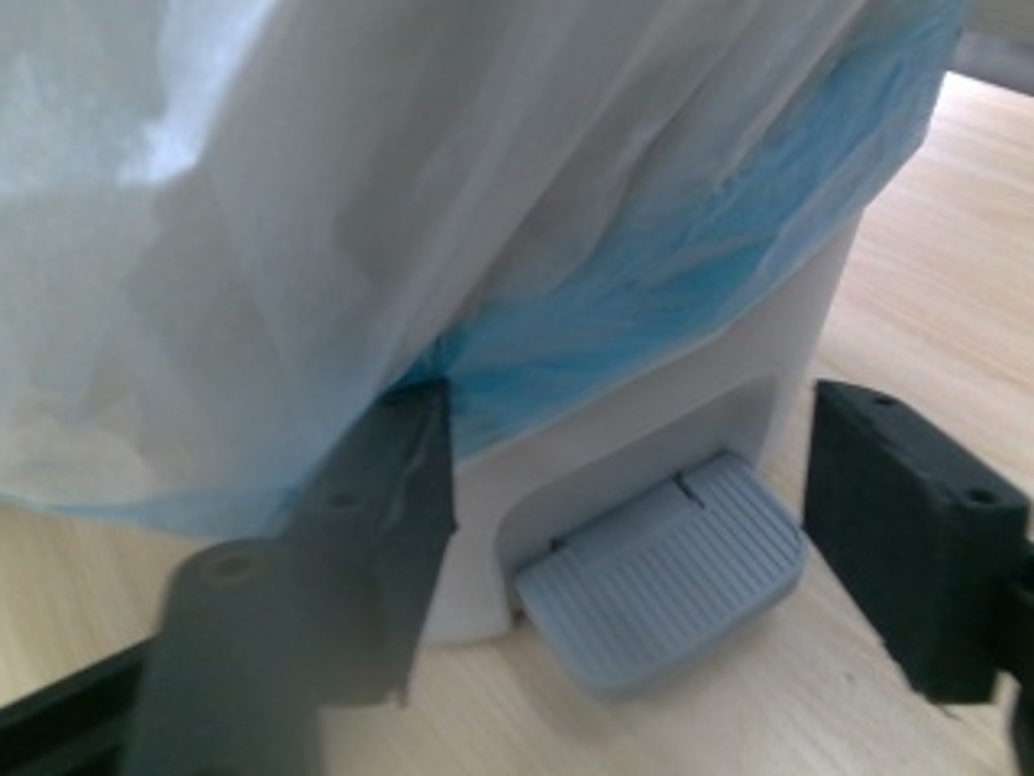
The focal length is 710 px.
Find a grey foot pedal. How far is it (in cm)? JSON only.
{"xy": [683, 560], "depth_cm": 19.7}
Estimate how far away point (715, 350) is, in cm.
17.0
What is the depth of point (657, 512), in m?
0.203
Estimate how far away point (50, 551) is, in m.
0.223
